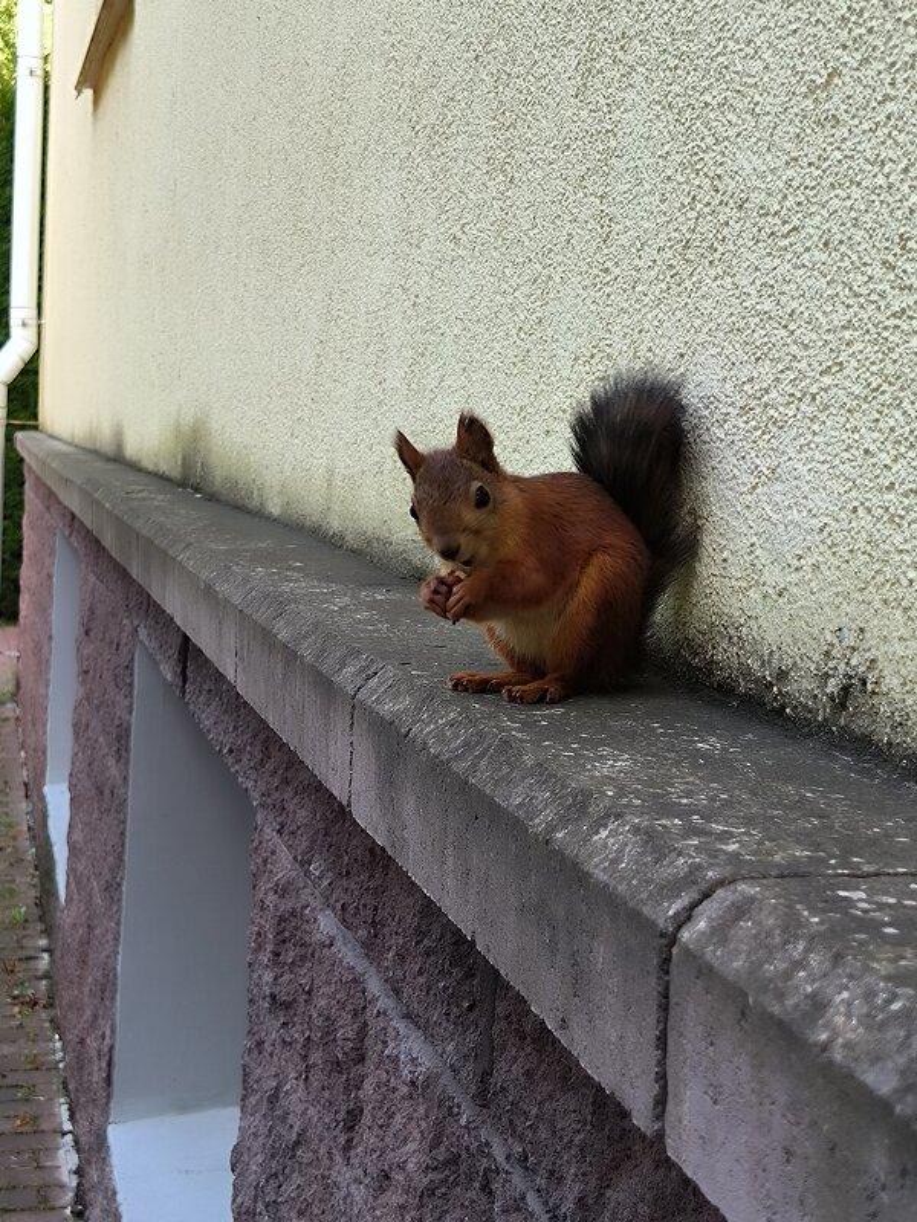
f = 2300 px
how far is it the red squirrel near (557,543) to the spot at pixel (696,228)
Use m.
0.21
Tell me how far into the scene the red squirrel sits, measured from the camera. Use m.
1.35
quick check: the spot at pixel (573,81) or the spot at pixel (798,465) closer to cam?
spot at pixel (798,465)
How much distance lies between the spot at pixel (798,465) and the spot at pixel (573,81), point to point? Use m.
0.39
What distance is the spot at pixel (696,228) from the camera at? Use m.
1.37
